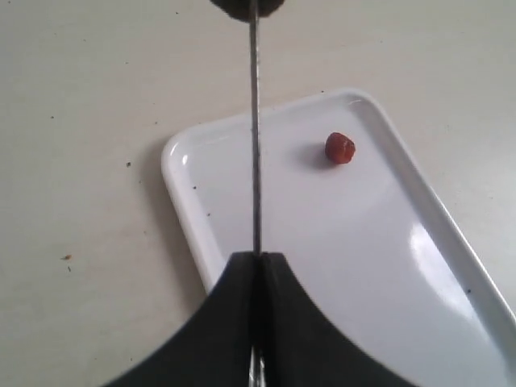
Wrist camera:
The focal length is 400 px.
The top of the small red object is 0.8 in above the tabletop.
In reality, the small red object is 0.9 in wide.
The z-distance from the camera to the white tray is 11.6 in.
